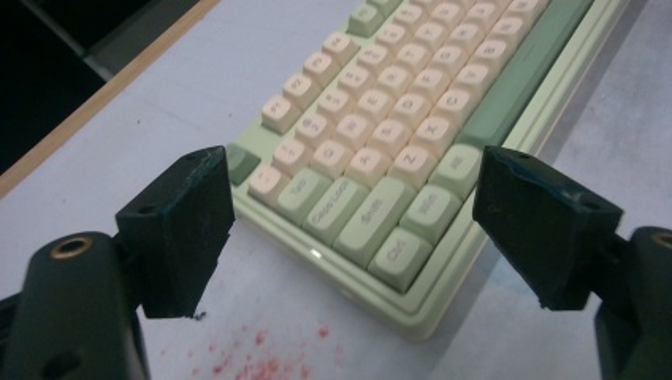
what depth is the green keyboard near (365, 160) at 6.3 in
